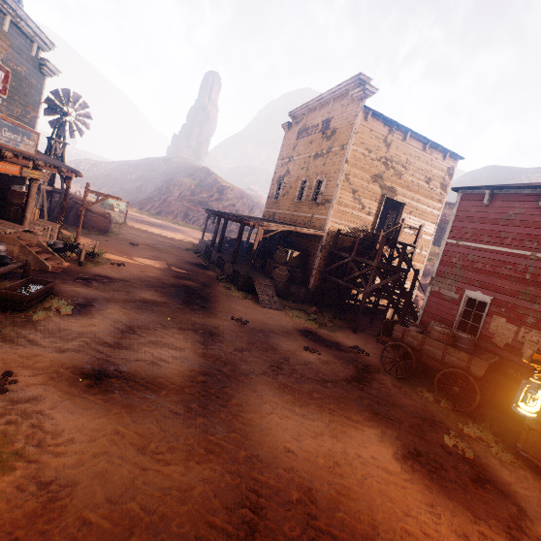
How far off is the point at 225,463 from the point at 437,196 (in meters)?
20.0

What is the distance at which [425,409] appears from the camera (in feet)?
28.3

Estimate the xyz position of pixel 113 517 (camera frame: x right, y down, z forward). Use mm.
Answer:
(-1767, 2774, 3637)

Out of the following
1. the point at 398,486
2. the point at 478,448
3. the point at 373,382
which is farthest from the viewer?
the point at 373,382

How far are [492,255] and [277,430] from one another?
973 cm

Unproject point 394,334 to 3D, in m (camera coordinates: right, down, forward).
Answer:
(4.18, 2.15, 10.59)

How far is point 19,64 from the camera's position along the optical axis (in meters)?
12.2

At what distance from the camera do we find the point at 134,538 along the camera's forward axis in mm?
3465

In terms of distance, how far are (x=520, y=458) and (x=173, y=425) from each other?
7809 millimetres

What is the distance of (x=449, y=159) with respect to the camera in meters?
19.1

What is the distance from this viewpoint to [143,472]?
4299 mm

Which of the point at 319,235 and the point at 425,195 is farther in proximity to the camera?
the point at 425,195

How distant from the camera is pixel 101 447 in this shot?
449 centimetres

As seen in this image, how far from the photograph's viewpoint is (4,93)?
38.7 ft

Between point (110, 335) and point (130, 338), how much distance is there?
0.47m

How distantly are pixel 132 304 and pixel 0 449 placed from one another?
637 centimetres

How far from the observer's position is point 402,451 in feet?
21.1

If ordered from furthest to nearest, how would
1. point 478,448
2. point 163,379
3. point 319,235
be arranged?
point 319,235, point 478,448, point 163,379

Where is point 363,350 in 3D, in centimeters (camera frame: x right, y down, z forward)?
(356, 304, 1208)

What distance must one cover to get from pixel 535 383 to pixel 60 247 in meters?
15.9

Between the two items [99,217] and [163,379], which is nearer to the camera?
[163,379]

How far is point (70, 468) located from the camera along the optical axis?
4061 millimetres

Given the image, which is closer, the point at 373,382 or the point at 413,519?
the point at 413,519
